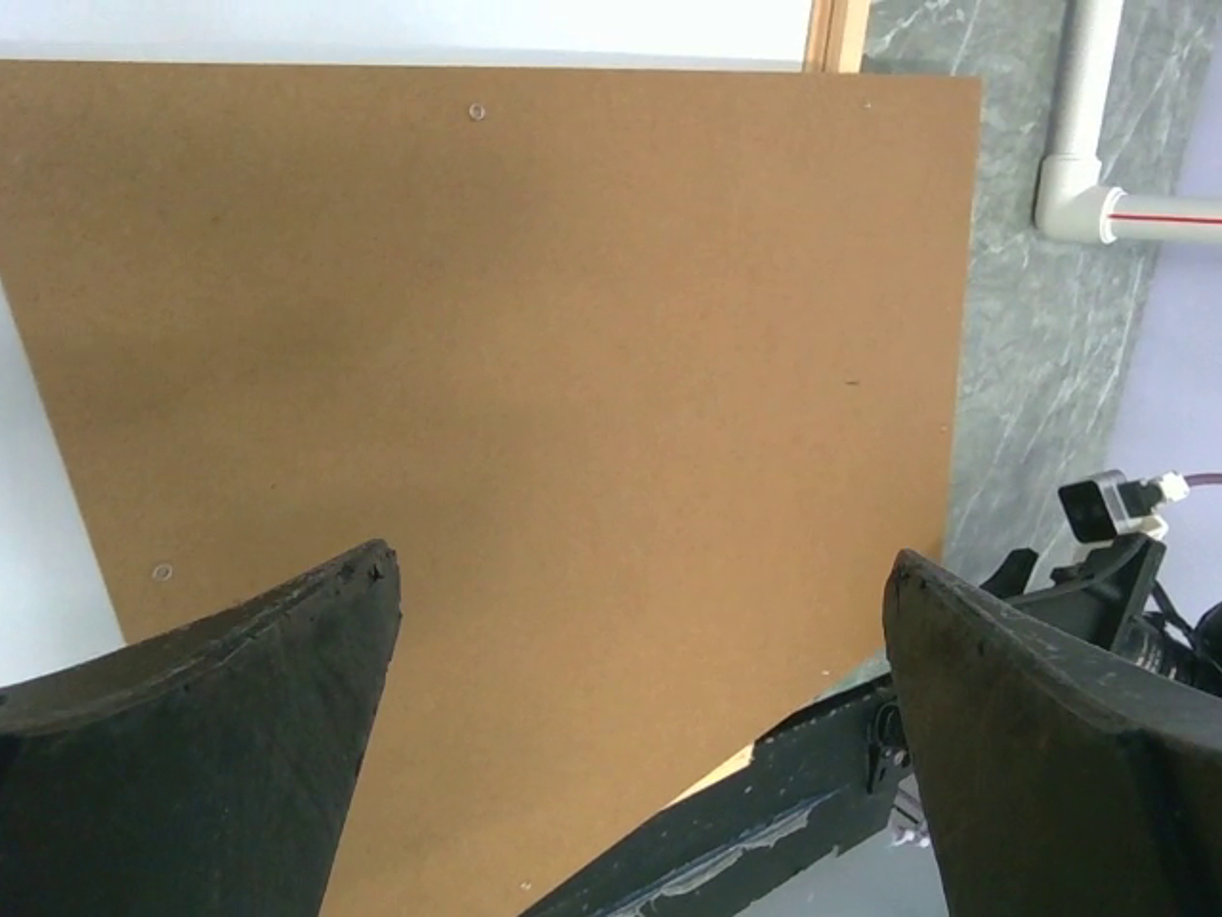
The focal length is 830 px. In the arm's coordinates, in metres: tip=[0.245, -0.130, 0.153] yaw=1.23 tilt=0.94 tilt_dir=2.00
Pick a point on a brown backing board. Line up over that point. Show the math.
Brown backing board: at (522, 319)
Spot straight below the gripper: (338, 429)
Offset right in the picture: about 0.061 m
Offset up in the picture: about 0.027 m
Picture right, in the arm's axes = (cos(yaw), sin(yaw)) = (cos(1.23), sin(1.23)) = (0.334, 0.942)
Picture up, in the arm's axes = (-sin(yaw), cos(yaw)) = (-0.942, 0.334)
Move = offset right * picture right + offset up * picture up = 0.061 * (0.334, 0.942) + 0.027 * (-0.942, 0.334) = (-0.005, 0.066) m
Goal = tip + move = (0.245, -0.130) + (-0.005, 0.066) = (0.240, -0.064) m
Length of the move = sqrt((-0.005)^2 + 0.066^2) = 0.066 m
Lined up to begin with (within 0.02 m)? 0.066 >= 0.02, so no
